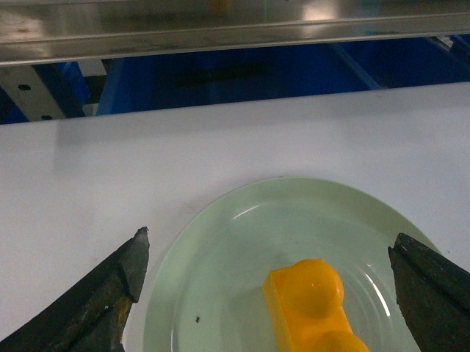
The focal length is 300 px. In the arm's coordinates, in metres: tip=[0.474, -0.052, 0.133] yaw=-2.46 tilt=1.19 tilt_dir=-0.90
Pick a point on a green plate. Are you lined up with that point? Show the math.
Green plate: pixel (219, 279)
Where the gripper would land, going straight down: (256, 316)
Gap right in the picture: about -0.022 m
Gap up in the picture: about 0.022 m
Picture right, in the arm's axes = (cos(yaw), sin(yaw)) = (cos(-2.46), sin(-2.46)) = (-0.777, -0.630)
Picture up, in the arm's axes = (-sin(yaw), cos(yaw)) = (0.630, -0.777)
Move = gap right * picture right + gap up * picture up = -0.022 * (-0.777, -0.630) + 0.022 * (0.630, -0.777) = (0.031, -0.003) m
Target = tip + move = (0.474, -0.052) + (0.031, -0.003) = (0.505, -0.055) m
Distance to move = sqrt(0.031^2 + (-0.003)^2) = 0.031 m
Lined up (within 0.02 m)? 0.031 >= 0.02, so no
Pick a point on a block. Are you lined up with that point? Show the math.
Block: pixel (313, 303)
Where the gripper would land, going straight down: (256, 316)
Gap right in the picture: about 0.021 m
Gap up in the picture: about -0.007 m, after correcting for the viewing angle (in raw pixels, the point is above the landing spot)
Picture right, in the arm's axes = (cos(yaw), sin(yaw)) = (cos(-2.46), sin(-2.46)) = (-0.777, -0.630)
Picture up, in the arm's axes = (-sin(yaw), cos(yaw)) = (0.630, -0.777)
Move = gap right * picture right + gap up * picture up = 0.021 * (-0.777, -0.630) + (-0.007) * (0.630, -0.777) = (-0.021, -0.008) m
Target = tip + move = (0.474, -0.052) + (-0.021, -0.008) = (0.453, -0.060) m
Distance to move = sqrt((-0.021)^2 + (-0.008)^2) = 0.022 m
Lined up (within 0.02 m)? 0.022 >= 0.02, so no
